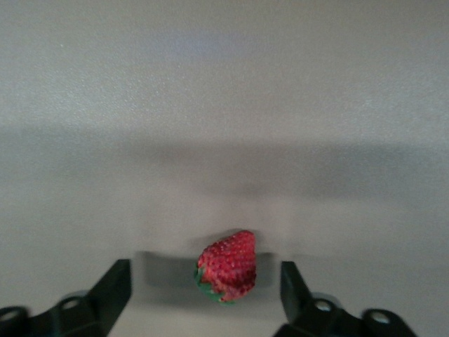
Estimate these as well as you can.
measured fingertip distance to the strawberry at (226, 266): 0.04 m.
